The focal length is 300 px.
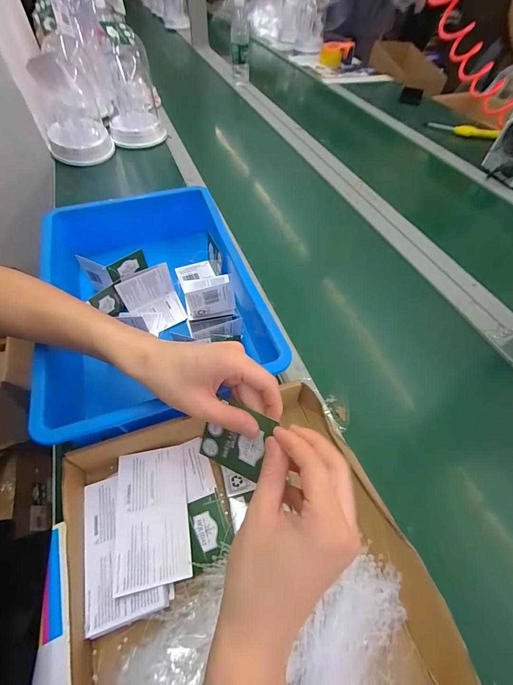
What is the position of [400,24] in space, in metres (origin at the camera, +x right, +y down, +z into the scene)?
(0.929, -2.050, 1.959)

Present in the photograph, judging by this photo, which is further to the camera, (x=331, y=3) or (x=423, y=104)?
(x=331, y=3)

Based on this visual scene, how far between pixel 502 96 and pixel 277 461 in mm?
1723

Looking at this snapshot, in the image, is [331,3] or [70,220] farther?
[331,3]

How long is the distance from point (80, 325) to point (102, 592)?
24.7 centimetres

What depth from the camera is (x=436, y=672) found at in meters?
0.25

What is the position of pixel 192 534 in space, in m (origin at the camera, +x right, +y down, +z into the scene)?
(-0.066, 0.199, 0.314)

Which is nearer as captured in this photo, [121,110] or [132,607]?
[132,607]

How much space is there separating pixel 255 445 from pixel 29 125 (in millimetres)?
913

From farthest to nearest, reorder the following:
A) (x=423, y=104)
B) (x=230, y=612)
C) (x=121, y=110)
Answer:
(x=423, y=104) > (x=121, y=110) > (x=230, y=612)

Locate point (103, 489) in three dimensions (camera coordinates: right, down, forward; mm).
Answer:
(-166, 160, 331)

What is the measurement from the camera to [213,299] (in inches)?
17.91

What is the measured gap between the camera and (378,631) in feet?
0.85

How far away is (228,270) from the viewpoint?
0.51 m

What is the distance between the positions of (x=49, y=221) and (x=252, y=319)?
0.37m

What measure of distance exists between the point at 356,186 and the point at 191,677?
883 millimetres

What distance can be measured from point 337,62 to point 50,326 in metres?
1.78

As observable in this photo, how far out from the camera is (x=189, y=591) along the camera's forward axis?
286 millimetres

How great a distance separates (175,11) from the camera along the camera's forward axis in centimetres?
181.4

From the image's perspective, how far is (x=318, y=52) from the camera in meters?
1.45

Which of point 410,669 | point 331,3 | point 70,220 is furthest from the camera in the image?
point 331,3

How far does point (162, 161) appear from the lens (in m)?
0.82

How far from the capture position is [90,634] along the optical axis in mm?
262
